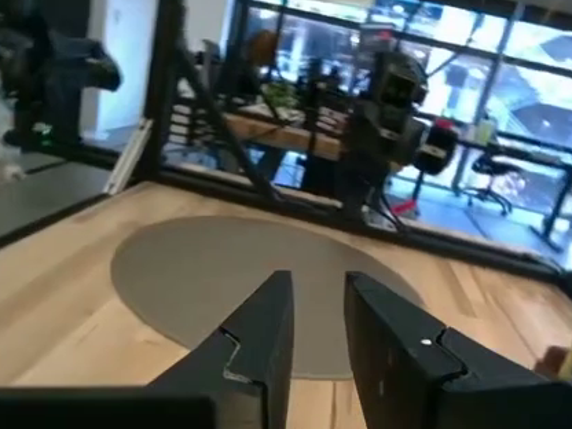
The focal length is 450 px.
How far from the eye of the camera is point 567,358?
375mm

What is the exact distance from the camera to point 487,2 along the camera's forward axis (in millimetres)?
4153

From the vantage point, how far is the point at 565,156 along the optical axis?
165.17 inches

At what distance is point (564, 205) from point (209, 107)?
4501 millimetres

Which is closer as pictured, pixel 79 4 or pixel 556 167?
pixel 79 4

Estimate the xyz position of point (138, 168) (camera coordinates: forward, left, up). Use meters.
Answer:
(0.781, 0.258, 0.080)

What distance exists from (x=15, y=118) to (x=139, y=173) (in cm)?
25.5

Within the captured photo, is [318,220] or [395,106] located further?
[318,220]

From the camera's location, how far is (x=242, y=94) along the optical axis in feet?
7.079

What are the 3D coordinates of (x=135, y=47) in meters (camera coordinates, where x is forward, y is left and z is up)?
(3.615, 1.215, 1.349)

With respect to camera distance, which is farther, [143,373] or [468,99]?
[468,99]

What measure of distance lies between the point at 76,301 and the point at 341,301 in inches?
11.04

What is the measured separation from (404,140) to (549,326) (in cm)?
30.9

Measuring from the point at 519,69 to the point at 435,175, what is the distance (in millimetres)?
4299

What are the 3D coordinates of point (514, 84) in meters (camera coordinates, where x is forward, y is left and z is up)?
(4.218, -2.164, 1.227)

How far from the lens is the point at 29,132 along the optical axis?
0.817 meters

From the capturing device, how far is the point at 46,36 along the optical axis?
78.2 cm

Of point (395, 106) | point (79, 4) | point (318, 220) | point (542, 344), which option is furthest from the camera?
point (79, 4)

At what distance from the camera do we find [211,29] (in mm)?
3443

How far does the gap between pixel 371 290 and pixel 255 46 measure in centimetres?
241.6

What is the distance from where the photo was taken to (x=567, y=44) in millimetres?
4025

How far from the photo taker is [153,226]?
2.014ft

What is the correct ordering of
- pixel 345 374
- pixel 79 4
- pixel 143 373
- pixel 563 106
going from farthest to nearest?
1. pixel 563 106
2. pixel 79 4
3. pixel 345 374
4. pixel 143 373
